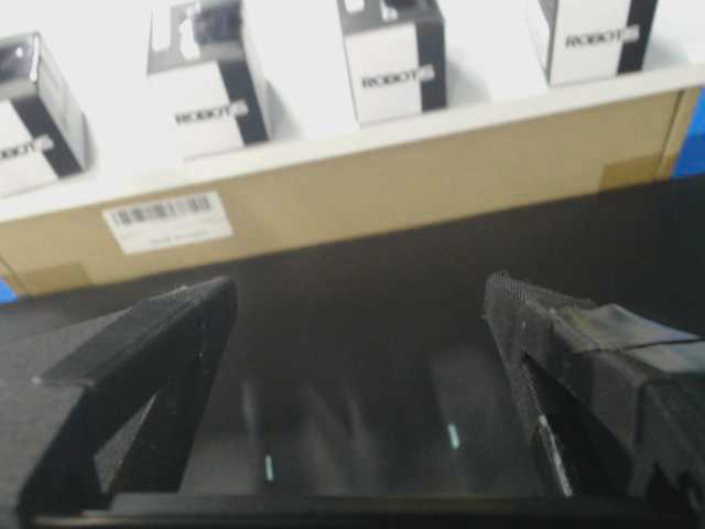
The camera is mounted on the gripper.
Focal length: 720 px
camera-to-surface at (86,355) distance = 3.7 inches
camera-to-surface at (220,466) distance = 15.1 inches
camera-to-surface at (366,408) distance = 15.8 inches
